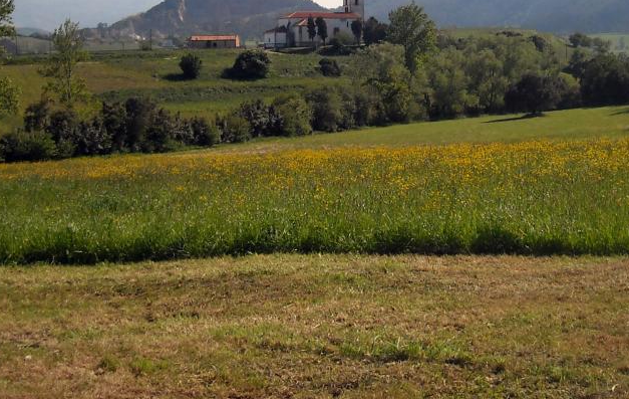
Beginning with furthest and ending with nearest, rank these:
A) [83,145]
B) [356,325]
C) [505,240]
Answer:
1. [83,145]
2. [505,240]
3. [356,325]

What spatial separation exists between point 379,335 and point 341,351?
0.58m

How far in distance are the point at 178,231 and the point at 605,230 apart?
25.1ft

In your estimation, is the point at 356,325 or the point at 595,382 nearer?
the point at 595,382

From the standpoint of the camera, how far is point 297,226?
14091 mm

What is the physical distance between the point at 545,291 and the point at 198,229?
6.81 m

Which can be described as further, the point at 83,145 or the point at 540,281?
the point at 83,145

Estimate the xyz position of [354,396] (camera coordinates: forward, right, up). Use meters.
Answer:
(6.78, 0.36, -1.77)

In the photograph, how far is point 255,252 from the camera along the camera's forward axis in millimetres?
13540

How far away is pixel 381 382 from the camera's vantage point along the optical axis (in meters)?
7.03

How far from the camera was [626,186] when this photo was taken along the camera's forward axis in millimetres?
16738

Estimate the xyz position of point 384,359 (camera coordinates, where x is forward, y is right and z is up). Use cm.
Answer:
(756, 71, -160)

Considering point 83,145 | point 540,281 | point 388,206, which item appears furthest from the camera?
point 83,145

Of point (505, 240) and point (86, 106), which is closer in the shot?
point (505, 240)

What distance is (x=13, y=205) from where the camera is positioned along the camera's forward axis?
1873 cm

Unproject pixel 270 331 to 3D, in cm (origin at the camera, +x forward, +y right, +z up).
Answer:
(857, -50, -150)

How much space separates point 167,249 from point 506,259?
6027 mm

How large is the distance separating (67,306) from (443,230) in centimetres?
643

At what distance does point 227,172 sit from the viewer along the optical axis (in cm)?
2678

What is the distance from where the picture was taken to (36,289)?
36.8 feet

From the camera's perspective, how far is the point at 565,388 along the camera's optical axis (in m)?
6.60

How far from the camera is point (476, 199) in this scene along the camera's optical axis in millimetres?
15943

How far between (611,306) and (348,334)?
318 cm
